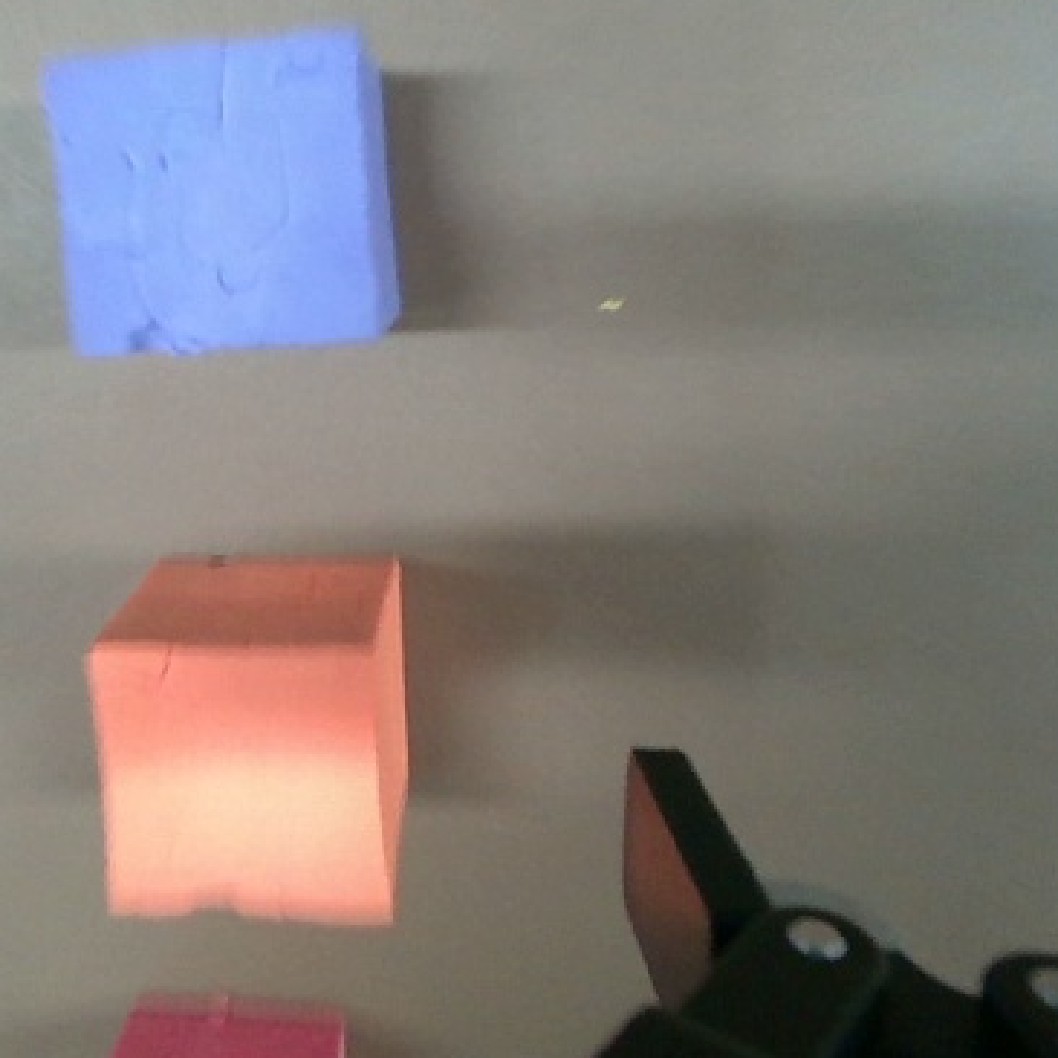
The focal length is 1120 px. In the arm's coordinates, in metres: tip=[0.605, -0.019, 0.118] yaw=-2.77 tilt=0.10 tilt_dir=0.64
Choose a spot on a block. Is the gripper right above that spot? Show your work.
Block: pixel (221, 163)
Spot straight below the gripper: (348, 653)
Gap right in the image: about -0.022 m
Gap up in the image: about 0.099 m
Image right, in the arm's axes = (cos(yaw), sin(yaw)) = (cos(-2.77), sin(-2.77)) = (-0.932, -0.363)
Image up, in the arm's axes = (-sin(yaw), cos(yaw)) = (0.363, -0.932)
Move = gap right * image right + gap up * image up = -0.022 * (-0.932, -0.363) + 0.099 * (0.363, -0.932) = (0.056, -0.084) m
Goal = tip + move = (0.605, -0.019) + (0.056, -0.084) = (0.661, -0.103) m
Length of the move = sqrt(0.056^2 + (-0.084)^2) = 0.101 m
Lined up (within 0.02 m)? 0.101 >= 0.02, so no
